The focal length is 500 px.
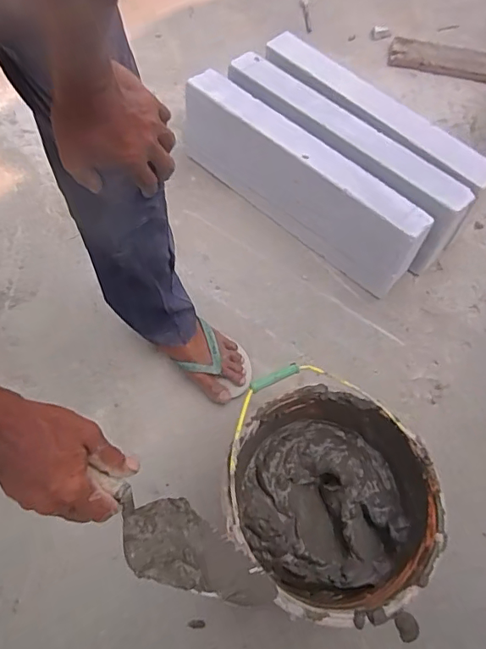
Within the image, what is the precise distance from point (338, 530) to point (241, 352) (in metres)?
0.363

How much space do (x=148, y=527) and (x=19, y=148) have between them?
1.034 meters

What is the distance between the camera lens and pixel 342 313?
102.3 cm

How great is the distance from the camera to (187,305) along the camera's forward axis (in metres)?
0.896

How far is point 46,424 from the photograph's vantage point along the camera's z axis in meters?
0.413

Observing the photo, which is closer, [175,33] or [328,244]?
[328,244]

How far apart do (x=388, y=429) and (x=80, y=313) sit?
63.0 cm

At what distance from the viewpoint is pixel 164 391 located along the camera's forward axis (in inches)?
35.71

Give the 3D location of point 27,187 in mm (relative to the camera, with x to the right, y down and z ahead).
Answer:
(-484, -307, 1136)

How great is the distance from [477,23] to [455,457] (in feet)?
4.416

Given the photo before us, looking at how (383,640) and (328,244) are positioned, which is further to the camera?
(328,244)

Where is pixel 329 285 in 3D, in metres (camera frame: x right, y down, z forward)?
(0.183, -0.083, 1.054)

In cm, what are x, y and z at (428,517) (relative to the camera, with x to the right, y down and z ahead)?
(24.2, 25.2, 64.4)

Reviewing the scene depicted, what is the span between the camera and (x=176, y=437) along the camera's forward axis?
0.864m

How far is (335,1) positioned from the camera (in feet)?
5.039

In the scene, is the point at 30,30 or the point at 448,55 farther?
the point at 448,55

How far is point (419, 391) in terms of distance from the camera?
0.940 metres

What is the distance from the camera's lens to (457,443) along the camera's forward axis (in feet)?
2.900

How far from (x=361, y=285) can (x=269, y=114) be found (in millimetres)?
393

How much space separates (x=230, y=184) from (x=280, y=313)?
0.348 metres

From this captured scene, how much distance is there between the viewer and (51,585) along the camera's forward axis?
2.407ft

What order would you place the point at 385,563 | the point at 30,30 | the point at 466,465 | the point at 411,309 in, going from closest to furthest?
the point at 30,30 < the point at 385,563 < the point at 466,465 < the point at 411,309

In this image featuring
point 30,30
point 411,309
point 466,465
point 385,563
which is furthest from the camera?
point 411,309
